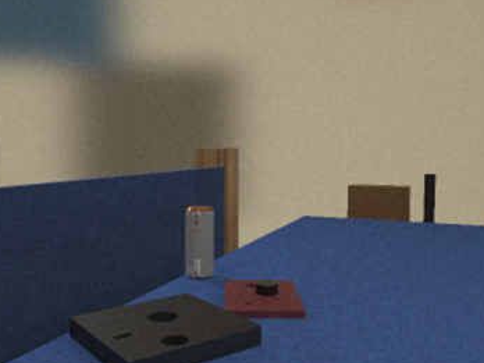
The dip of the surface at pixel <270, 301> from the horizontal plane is 2 degrees.
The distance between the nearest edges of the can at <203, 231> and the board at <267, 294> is 0.06 metres.
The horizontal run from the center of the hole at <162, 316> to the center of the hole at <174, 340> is 0.09 metres.
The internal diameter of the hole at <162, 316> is 0.04 metres.
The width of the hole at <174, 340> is 0.03 metres.
